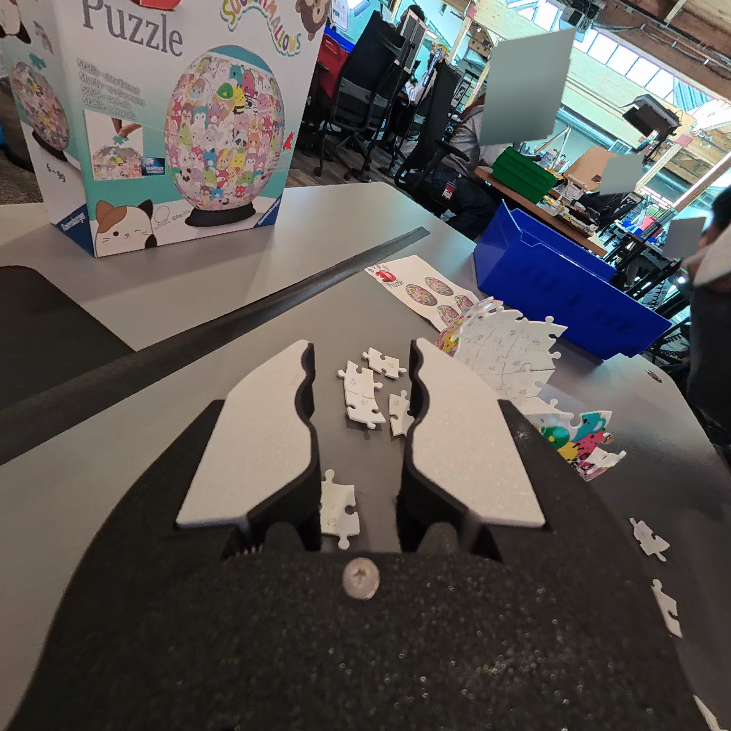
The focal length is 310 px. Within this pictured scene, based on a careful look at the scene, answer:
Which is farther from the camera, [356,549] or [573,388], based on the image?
[573,388]

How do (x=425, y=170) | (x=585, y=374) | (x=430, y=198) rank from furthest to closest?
(x=430, y=198) > (x=425, y=170) > (x=585, y=374)

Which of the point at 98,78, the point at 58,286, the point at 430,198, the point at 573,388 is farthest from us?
the point at 430,198

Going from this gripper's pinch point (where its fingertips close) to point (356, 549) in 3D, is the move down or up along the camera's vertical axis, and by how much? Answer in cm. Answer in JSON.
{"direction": "down", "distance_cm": 10.8}

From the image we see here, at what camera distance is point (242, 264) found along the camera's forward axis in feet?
0.935

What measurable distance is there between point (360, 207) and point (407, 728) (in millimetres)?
583

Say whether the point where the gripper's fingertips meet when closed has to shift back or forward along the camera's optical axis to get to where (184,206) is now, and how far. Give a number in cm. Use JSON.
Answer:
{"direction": "forward", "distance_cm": 10.5}

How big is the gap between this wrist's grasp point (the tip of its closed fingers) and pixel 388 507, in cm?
10.7

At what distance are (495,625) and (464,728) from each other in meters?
0.012

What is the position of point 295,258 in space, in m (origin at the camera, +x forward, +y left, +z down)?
(0.332, 0.076, -0.116)

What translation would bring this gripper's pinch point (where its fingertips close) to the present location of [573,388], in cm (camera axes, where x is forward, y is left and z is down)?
(26.8, -28.0, 4.0)

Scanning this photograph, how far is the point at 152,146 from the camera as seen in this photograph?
0.202m

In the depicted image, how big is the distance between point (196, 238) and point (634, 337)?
2.051 feet

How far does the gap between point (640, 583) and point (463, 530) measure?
0.029 metres

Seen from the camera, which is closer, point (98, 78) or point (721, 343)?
point (98, 78)

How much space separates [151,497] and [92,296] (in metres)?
0.199

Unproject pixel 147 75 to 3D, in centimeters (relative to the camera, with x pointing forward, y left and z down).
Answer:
(17.6, 12.5, -16.7)

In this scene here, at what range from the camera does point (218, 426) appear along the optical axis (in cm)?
8.3

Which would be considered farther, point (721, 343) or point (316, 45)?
point (721, 343)

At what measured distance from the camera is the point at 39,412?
14.4 centimetres

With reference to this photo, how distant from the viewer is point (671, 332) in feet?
9.454

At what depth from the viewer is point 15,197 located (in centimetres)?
108.2

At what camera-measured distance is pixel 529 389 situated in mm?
255

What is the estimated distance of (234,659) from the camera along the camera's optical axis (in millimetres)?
41

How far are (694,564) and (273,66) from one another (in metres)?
0.547

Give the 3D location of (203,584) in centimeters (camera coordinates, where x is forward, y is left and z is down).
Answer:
(4.8, 2.5, 3.5)

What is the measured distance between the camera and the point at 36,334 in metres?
0.167
